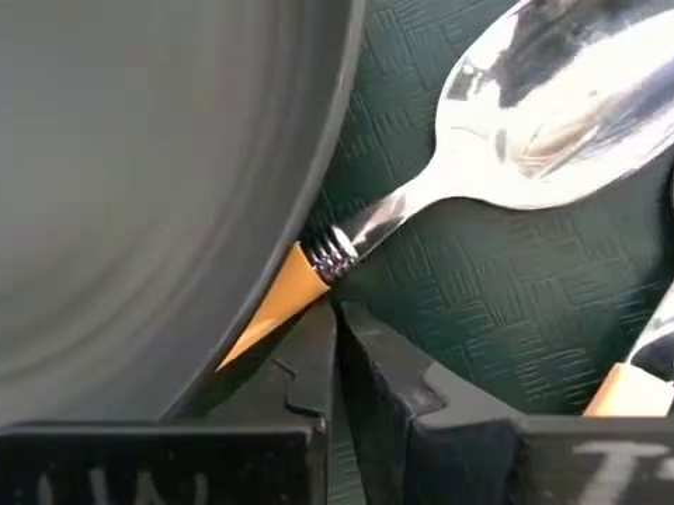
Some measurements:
Seen from the camera, the spoon at (558, 98) lies at a depth of 10.5 cm.
Comparing how far the point at (441, 375) and the point at (312, 37) are from the camera, the nearer is the point at (441, 375).
The Euclidean distance from the point at (500, 135) to the spoon at (558, 98) measures 1.4 cm.
In this image, the depth of the point at (10, 107) is roughly 11.7 cm.
The depth of the point at (114, 393) is 11.0 cm.
The z-distance from the camera to the point at (194, 114) is 11.2 cm.
